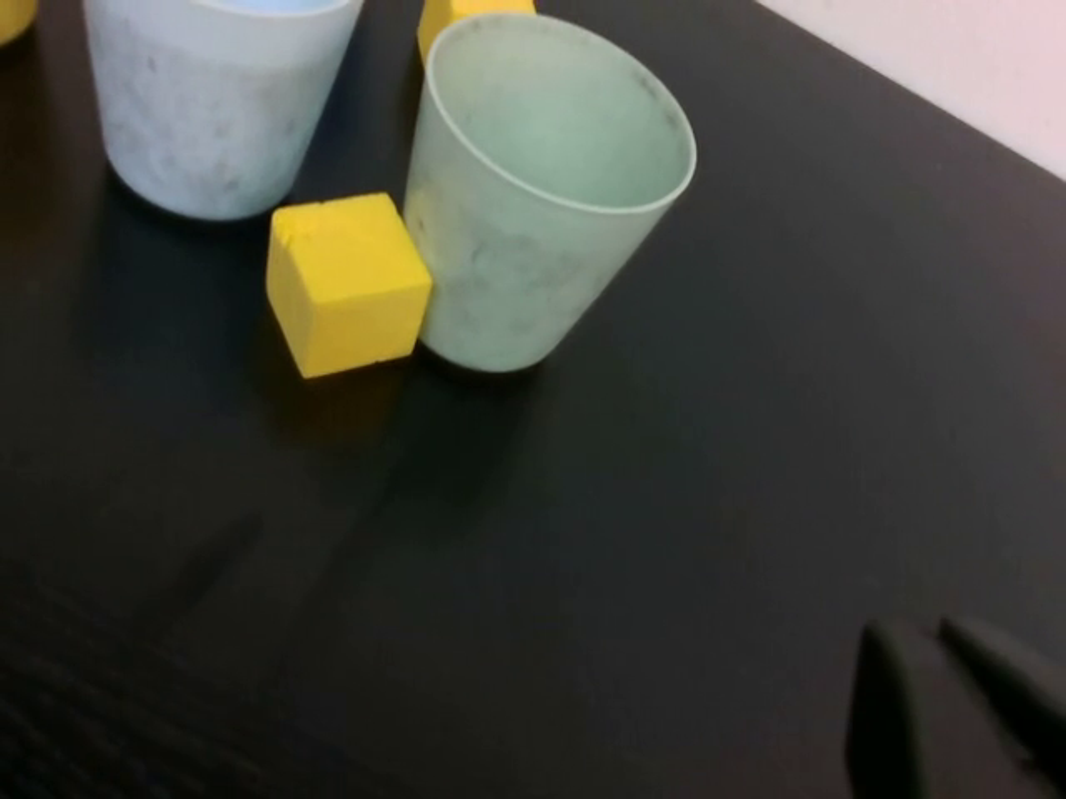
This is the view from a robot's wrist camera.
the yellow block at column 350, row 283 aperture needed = 5.1 cm
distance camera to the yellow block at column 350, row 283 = 29.1 cm
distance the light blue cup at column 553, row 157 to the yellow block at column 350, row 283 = 8.8 cm
